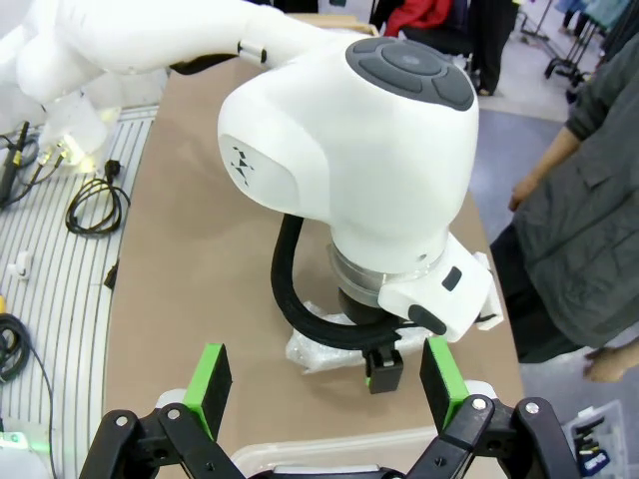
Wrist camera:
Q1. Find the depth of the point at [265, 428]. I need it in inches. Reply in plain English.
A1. The z-distance from the camera to the point at [265, 428] is 16.4 inches.

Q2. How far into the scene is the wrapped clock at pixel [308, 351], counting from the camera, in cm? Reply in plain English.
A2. The wrapped clock at pixel [308, 351] appears at a camera distance of 39.7 centimetres.

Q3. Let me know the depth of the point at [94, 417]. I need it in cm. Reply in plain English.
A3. The point at [94, 417] has a depth from the camera of 50.8 centimetres.

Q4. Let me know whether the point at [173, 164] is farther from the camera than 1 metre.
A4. no

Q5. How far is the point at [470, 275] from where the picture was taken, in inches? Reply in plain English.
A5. In this image, the depth of the point at [470, 275] is roughly 10.3 inches.

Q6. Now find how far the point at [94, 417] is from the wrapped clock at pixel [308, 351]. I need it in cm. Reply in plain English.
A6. From the wrapped clock at pixel [308, 351] to the point at [94, 417] it is 44.3 centimetres.

